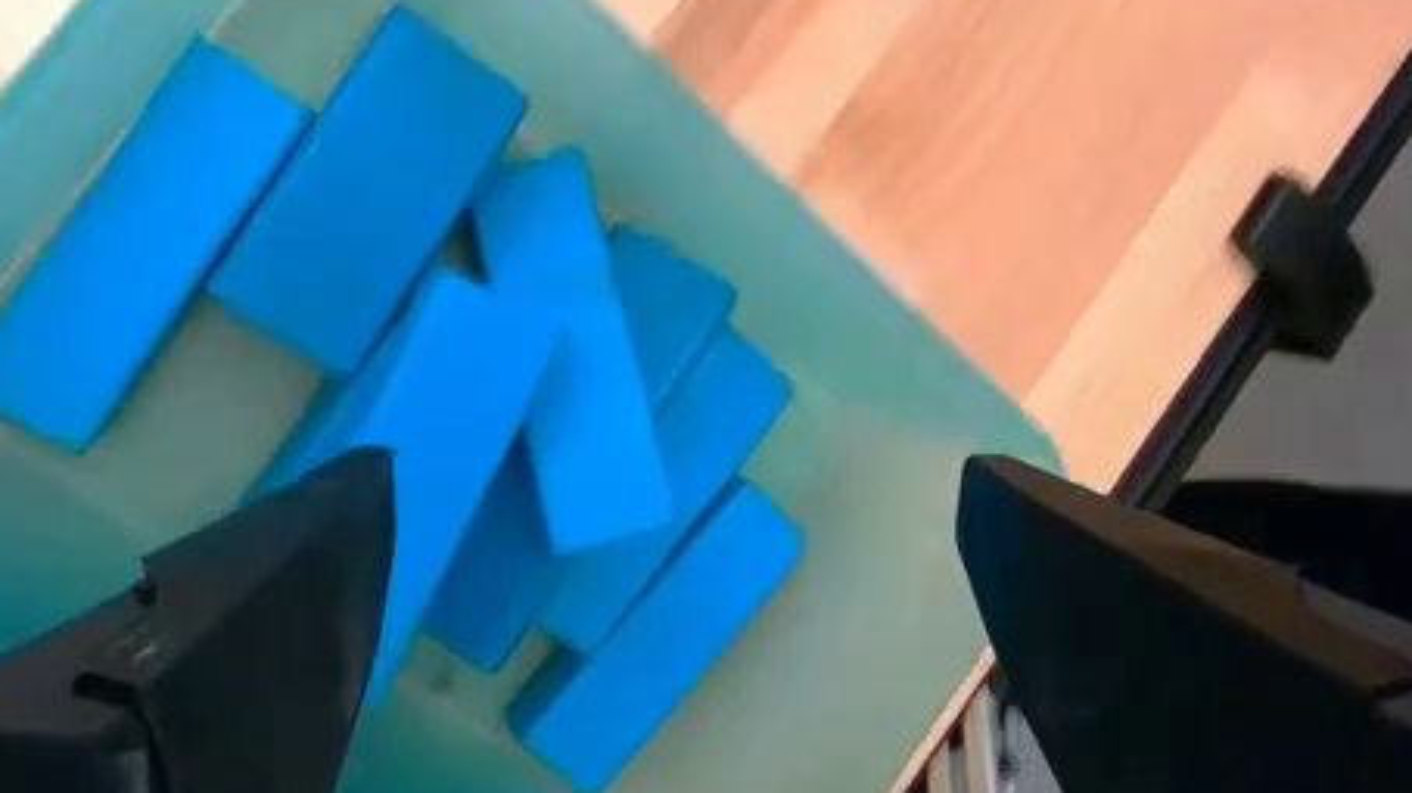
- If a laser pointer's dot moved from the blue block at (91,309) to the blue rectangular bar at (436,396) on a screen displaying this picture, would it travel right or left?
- right
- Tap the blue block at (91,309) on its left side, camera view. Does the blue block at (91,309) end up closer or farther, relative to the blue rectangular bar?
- closer
